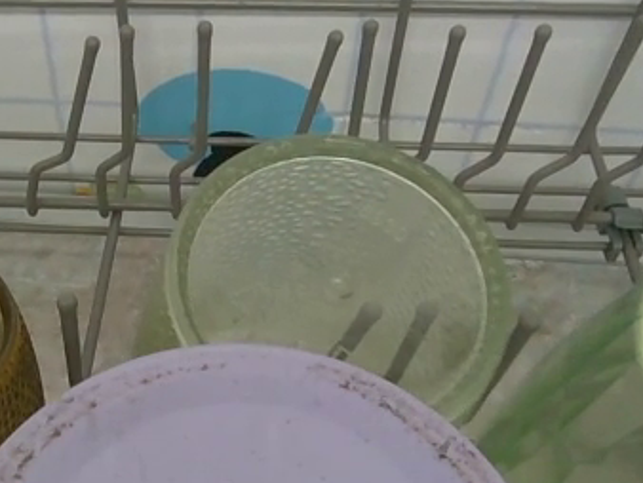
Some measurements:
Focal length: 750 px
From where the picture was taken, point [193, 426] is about 8 cm away.
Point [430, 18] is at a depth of 31 cm.
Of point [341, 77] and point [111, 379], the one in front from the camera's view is point [111, 379].
